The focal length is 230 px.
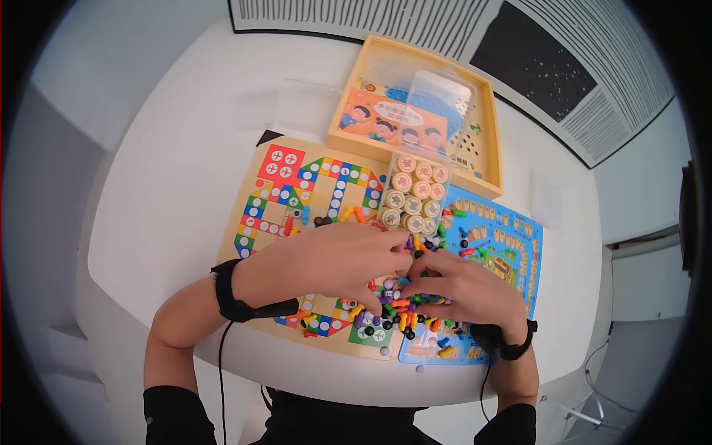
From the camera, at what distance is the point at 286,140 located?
0.33m

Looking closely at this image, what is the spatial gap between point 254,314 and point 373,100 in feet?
1.22

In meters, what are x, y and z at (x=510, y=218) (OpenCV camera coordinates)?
(0.298, -0.003, 0.347)

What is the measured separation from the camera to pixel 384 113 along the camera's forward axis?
35.6 centimetres

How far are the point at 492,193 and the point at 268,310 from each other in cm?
37.0

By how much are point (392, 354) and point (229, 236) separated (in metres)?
0.29

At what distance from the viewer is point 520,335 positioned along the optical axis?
0.20 meters

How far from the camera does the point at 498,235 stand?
338mm

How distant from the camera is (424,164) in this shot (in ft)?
0.96

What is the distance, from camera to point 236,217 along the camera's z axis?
0.977ft

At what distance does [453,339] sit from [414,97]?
43.0 cm

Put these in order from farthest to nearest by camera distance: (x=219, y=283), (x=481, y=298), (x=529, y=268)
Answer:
(x=529, y=268), (x=481, y=298), (x=219, y=283)

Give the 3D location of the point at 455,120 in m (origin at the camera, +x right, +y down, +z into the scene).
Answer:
(0.206, -0.194, 0.380)

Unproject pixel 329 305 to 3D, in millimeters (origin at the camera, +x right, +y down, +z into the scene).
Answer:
(-27, 116, 290)

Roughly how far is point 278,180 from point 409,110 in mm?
257

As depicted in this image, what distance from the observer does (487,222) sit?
33.9 centimetres

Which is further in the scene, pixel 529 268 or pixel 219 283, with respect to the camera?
pixel 529 268

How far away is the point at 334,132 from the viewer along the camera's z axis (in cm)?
30.6

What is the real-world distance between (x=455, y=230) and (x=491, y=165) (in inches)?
6.38

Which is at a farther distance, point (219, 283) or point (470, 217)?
point (470, 217)

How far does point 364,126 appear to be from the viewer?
0.35 metres

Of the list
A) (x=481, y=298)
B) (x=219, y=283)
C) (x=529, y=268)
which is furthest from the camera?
(x=529, y=268)
